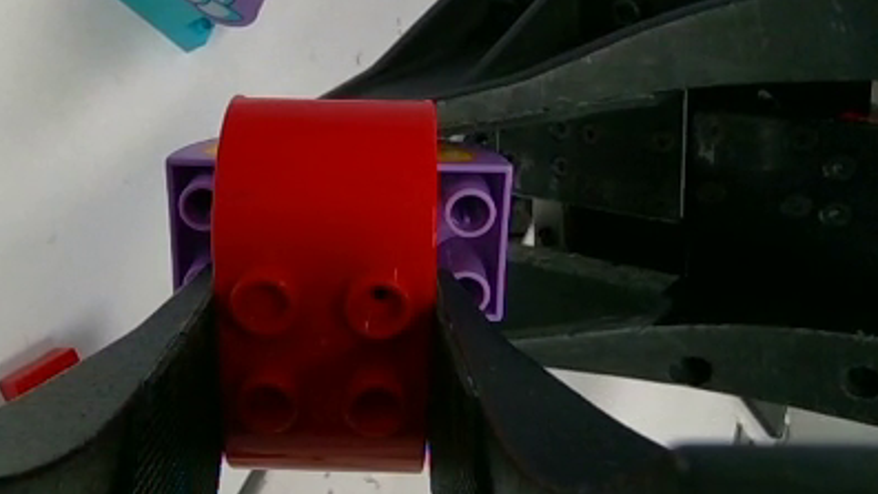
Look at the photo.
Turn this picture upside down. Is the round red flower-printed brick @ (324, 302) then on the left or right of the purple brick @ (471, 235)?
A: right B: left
A
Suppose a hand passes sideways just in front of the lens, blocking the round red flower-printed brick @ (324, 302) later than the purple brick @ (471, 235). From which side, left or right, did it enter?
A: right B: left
A
